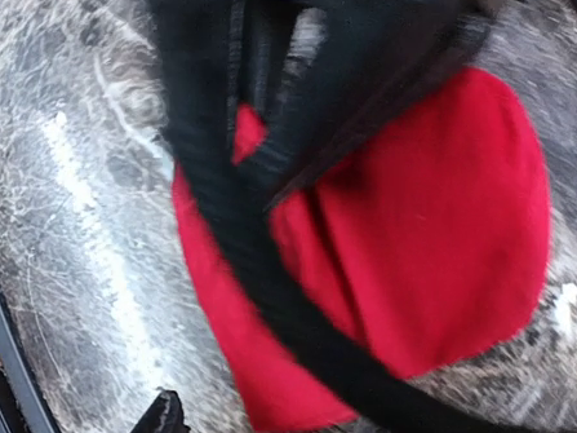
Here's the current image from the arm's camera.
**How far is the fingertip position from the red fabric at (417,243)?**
My estimate: 6.8 cm.

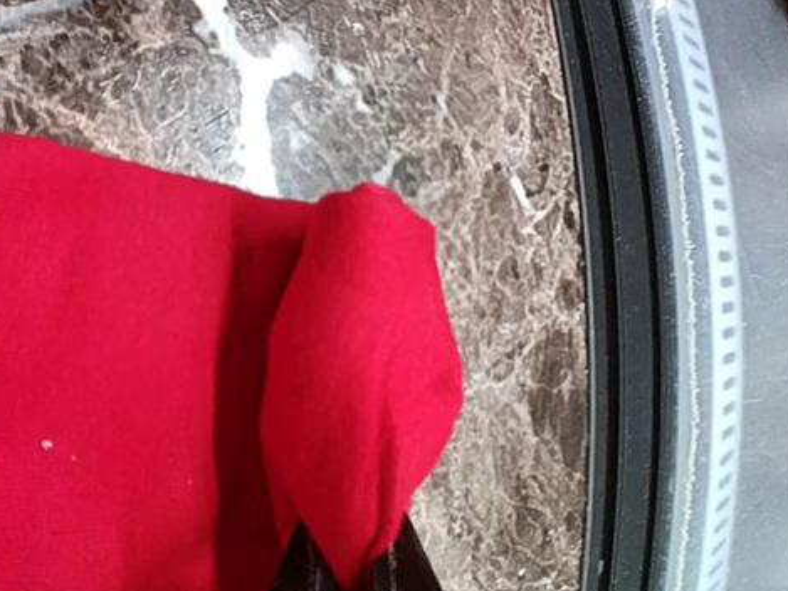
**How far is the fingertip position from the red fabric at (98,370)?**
My estimate: 5.0 cm.

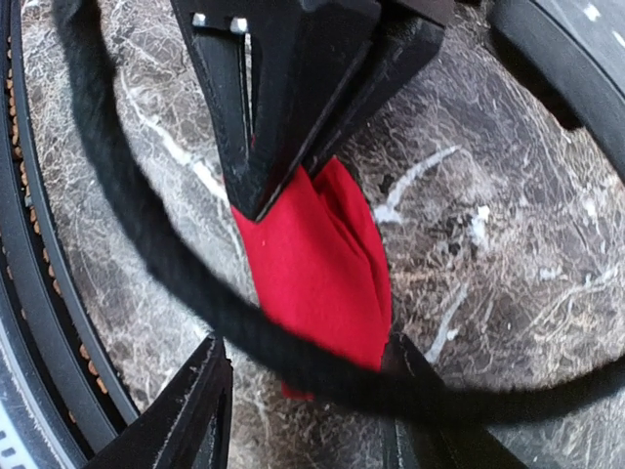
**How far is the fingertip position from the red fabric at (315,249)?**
My estimate: 3.1 cm.

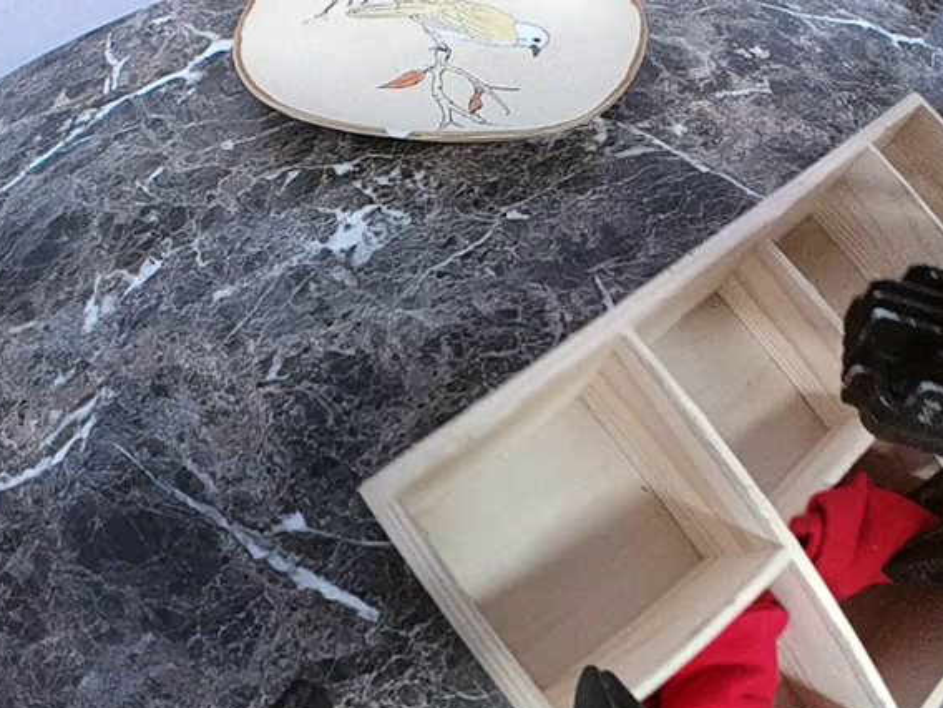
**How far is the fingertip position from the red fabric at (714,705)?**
My estimate: 8.8 cm.

